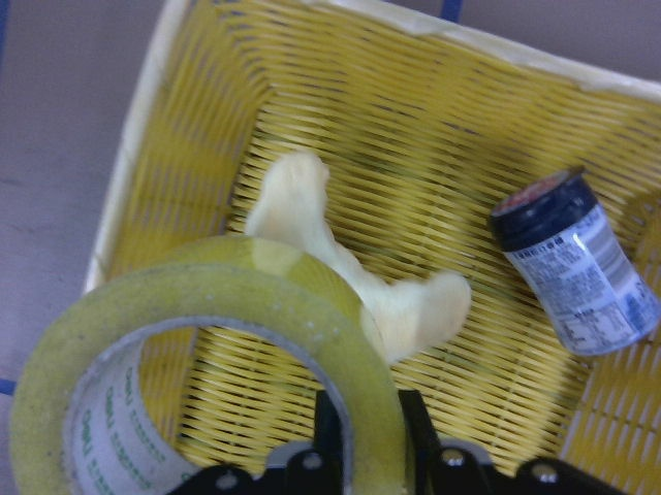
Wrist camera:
Along the camera's viewing axis, pixel (x=194, y=283) is 12.1 centimetres out.
Between pixel (x=350, y=475) and pixel (x=48, y=53), the greater distance from the camera belongs to pixel (x=48, y=53).
Of pixel (x=129, y=236) and pixel (x=632, y=249), nearest the camera position is pixel (x=129, y=236).
From the lens, pixel (x=364, y=110) is about 24.8 centimetres away.
From where the picture was taken, pixel (x=399, y=263) is about 25.6 centimetres away.
